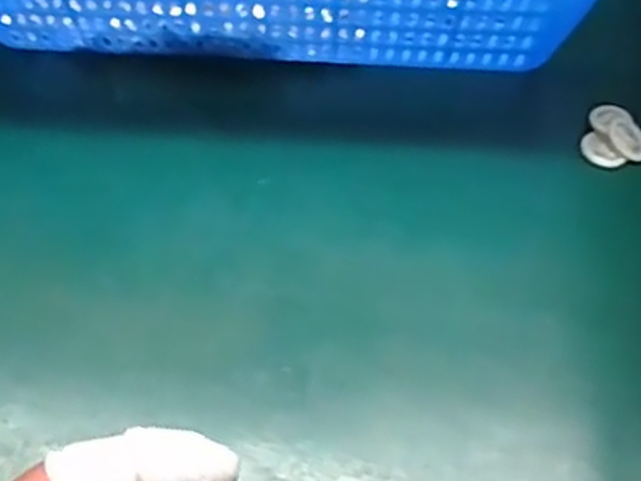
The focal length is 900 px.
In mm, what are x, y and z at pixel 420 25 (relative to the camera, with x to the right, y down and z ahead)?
(45, -98, 400)

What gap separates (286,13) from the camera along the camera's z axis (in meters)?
0.397

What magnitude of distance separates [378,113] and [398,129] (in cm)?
1.3

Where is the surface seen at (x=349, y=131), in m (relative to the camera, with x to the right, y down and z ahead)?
(0.014, -0.054, 0.435)

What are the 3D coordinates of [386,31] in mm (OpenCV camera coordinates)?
(31, -97, 407)

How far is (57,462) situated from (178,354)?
0.117 metres

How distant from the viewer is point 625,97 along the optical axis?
0.437 meters

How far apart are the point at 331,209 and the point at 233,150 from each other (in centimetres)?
5.8

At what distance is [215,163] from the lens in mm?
422

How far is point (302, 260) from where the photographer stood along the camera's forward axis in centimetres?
39.3

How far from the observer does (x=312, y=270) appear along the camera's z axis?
39.1cm

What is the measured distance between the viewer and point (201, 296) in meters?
0.383

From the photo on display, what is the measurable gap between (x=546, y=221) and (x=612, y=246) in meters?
0.029

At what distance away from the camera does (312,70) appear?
45.5 cm

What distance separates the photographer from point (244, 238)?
0.397 meters

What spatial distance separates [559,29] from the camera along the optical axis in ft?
1.355
